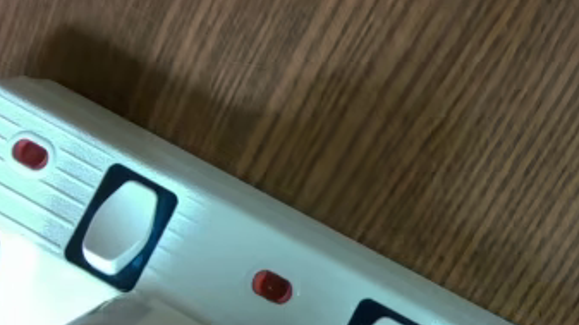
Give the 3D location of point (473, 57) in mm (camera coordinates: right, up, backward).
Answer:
(36, 21, -107)

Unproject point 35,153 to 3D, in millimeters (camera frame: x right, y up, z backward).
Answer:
(-50, 1, -119)

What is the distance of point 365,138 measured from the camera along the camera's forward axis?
0.117 m

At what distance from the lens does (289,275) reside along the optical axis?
10.6 cm

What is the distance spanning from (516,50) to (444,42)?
0.046ft

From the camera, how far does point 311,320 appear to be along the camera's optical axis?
104 mm

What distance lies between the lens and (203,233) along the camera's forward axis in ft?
0.360

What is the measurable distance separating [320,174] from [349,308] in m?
0.031

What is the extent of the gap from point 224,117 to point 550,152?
0.069 m

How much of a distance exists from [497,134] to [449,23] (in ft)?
0.078

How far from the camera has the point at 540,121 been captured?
104mm

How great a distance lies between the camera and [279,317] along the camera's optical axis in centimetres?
10.5

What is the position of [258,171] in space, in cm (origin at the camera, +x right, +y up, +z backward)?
(-0.6, -0.2, -12.6)

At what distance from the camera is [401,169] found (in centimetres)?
11.5

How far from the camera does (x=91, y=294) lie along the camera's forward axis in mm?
113

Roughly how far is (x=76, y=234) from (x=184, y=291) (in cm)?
2.4

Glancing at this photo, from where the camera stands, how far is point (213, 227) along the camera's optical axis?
0.109 meters

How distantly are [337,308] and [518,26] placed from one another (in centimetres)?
6.4
